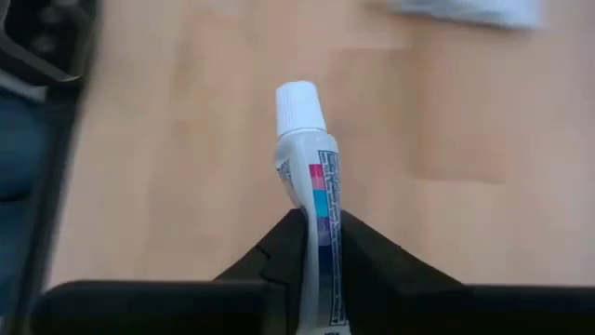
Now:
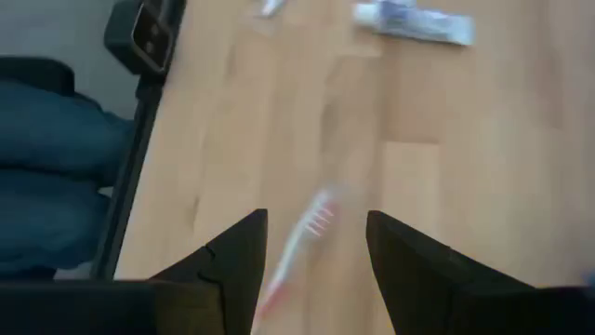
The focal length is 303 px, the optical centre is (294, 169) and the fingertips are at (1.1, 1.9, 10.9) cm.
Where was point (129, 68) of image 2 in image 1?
[21, 77]
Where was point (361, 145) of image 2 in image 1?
[384, 184]
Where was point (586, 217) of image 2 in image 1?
out of view
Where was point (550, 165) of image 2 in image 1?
out of view
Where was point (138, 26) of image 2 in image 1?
[10, 14]
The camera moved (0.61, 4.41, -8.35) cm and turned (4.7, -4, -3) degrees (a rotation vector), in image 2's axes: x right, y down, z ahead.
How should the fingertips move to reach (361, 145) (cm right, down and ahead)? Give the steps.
Match in image 1: (384, 184)
Lens distortion: small
Corrected for the turn = (384, 184) rotated by (-4.7, 4, 3) degrees = (407, 215)
Disparity in y = 215 - 145 = 70 px
Pixels from centre = 215 - 169 = 46 px
Depth = (focal length * move down - pixels from centre * move ahead) / disparity = (303 * 4.41 - 46 * (-8.35)) / 70 = (1336.23 - (-384.1)) / 70 = 1720.33 / 70 = 24.6 cm
Right of the camera = (x - centre x) * depth / focal length = (361 - 294) * 24.6 / 303 = 5.4 cm
Down from the camera = (y - centre y) * depth / focal length = (145 - 169) * 24.6 / 303 = -1.9 cm
From the fingertips = (right, down, depth) - fingertips = (5.4, -1.9, 24.6) - (1.1, 1.9, 10.9) = (4.3, -3.8, 13.7) cm
Would closing now pinch that exact spot? no
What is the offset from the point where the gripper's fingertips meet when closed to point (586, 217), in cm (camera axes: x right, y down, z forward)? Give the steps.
Match in image 1: out of view, so can't triangulate
Depth: about 20.8 cm
Right of the camera: about 20.3 cm
Down from the camera: about 3.3 cm
From the fingertips = (right, down, depth) - fingertips = (20.3, 3.3, 20.8) - (1.1, 1.9, 10.9) = (19.2, 1.4, 9.9) cm
Would closing now pinch that exact spot? no
